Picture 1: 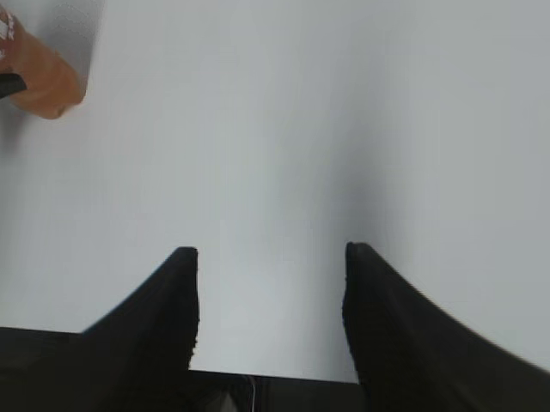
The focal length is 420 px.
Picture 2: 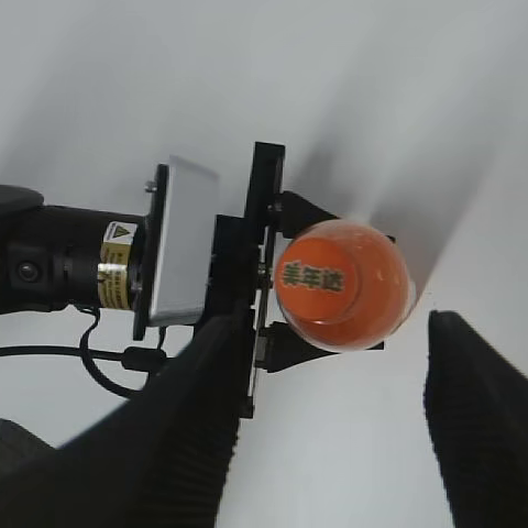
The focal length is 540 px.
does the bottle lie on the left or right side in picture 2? right
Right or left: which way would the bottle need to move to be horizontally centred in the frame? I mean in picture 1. right
